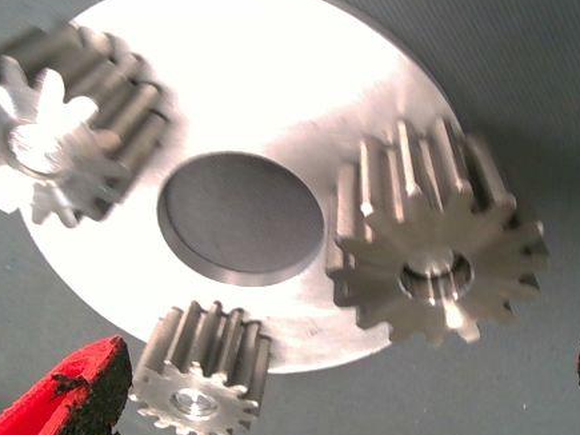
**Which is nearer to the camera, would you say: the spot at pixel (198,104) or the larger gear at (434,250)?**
the larger gear at (434,250)

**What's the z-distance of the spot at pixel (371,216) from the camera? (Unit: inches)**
4.2 in

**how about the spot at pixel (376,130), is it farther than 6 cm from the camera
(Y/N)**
Y

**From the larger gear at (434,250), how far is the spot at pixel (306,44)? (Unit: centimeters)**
5.6 cm

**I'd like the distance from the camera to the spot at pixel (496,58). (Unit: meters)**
0.124 m

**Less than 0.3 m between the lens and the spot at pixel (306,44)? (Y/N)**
Y

